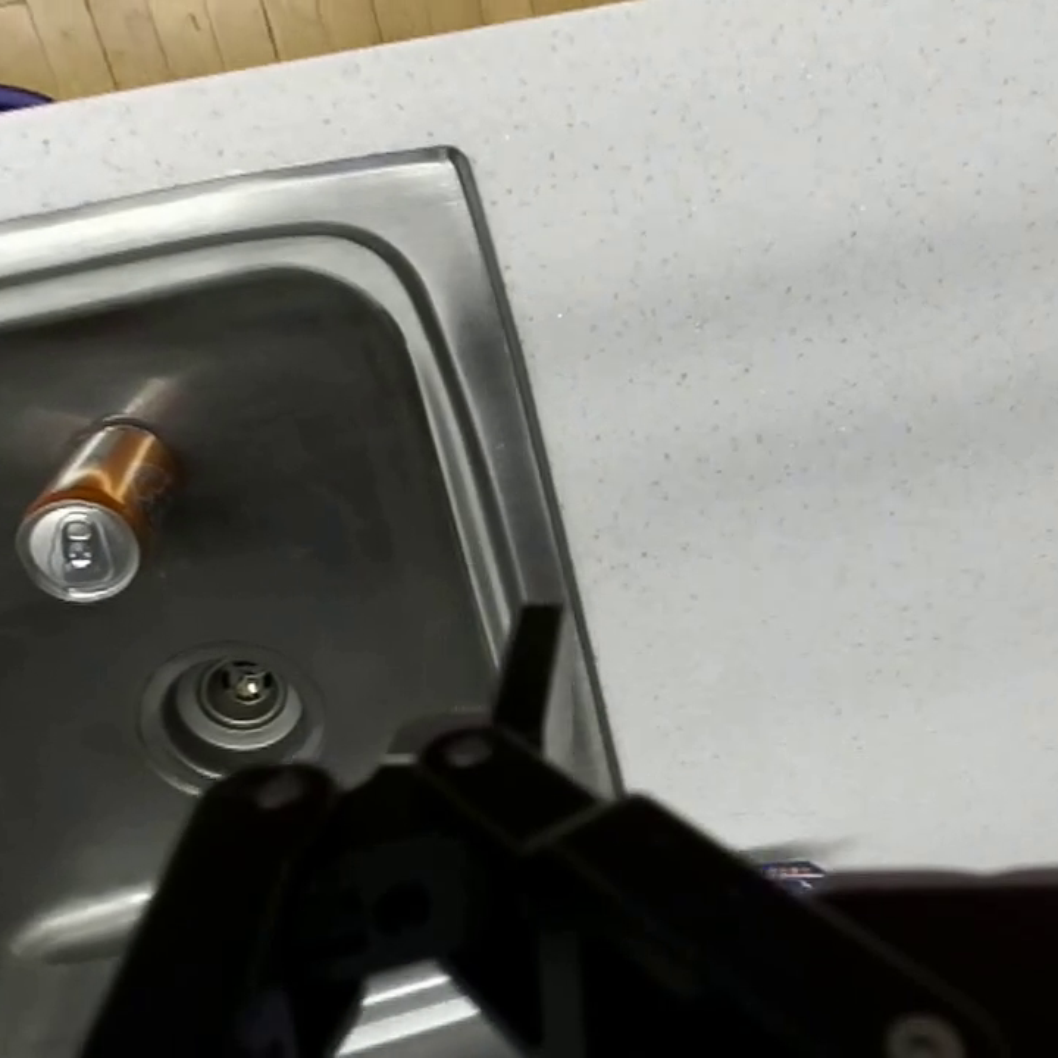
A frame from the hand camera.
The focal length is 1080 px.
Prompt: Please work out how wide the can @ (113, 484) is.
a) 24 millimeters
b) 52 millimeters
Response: b) 52 millimeters

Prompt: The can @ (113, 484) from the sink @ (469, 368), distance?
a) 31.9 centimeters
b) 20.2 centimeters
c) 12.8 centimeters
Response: b) 20.2 centimeters

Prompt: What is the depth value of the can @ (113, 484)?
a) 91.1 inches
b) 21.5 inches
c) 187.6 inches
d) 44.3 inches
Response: b) 21.5 inches

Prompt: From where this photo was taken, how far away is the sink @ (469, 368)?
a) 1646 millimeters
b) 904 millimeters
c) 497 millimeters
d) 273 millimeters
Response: c) 497 millimeters

